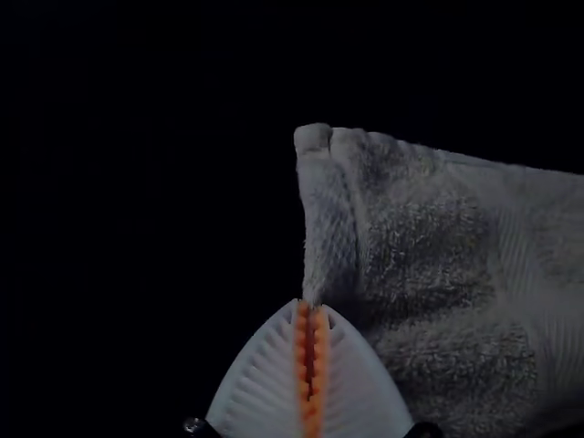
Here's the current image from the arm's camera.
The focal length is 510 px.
[request] From where this photo was taken, how far away is pixel (374, 132)?
[reply] Roughly 22.0 centimetres.
